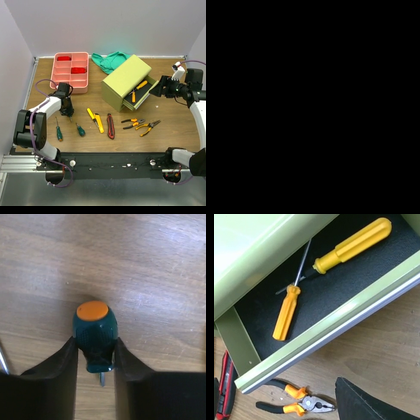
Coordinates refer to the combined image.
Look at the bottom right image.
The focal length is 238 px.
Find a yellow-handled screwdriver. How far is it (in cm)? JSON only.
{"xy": [351, 243], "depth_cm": 24.4}
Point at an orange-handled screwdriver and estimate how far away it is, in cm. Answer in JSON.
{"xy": [288, 315], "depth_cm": 28.7}
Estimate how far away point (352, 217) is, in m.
0.262
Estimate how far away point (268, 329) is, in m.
0.315
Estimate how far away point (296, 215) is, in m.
0.188
